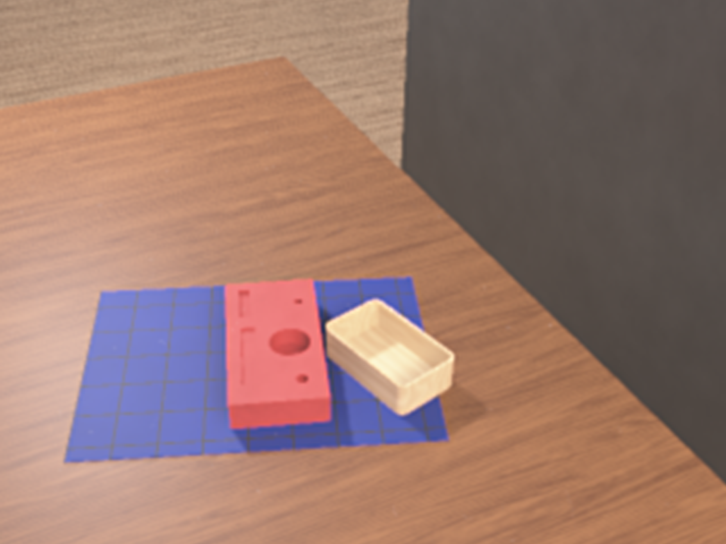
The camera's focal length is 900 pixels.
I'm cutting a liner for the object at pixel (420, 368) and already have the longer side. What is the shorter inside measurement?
63 mm
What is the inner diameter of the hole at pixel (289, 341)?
40 mm
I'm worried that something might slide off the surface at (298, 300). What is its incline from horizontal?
0 degrees
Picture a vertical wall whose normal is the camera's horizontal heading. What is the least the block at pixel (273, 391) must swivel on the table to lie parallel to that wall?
82 degrees
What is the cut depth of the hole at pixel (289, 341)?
18 mm
